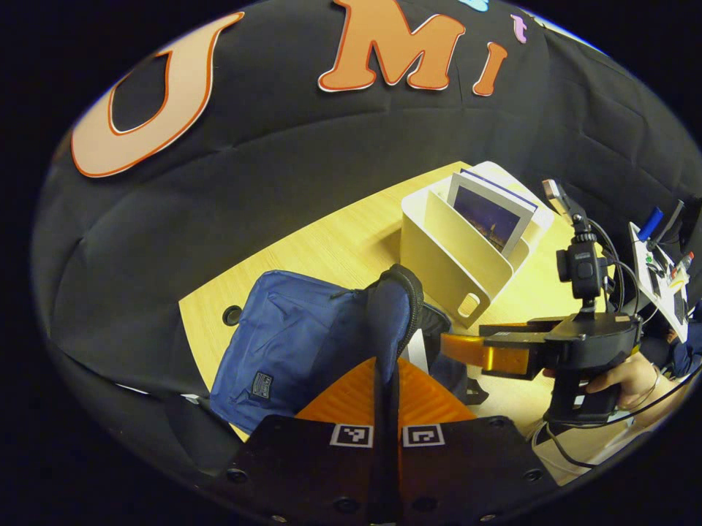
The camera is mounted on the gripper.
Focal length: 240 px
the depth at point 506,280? The z-distance from the camera to point 506,280 is 0.360 metres.
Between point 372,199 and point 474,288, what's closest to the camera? When point 372,199 and point 474,288 are compared by distance to the camera, the closer is point 474,288.
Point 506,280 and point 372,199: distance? The actual distance between point 506,280 and point 372,199 is close to 0.474 metres.
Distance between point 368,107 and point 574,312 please From point 368,107 to point 574,312 it is 0.742 metres.
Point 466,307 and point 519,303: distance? The Euclidean distance from point 466,307 to point 519,303 measures 0.146 metres.
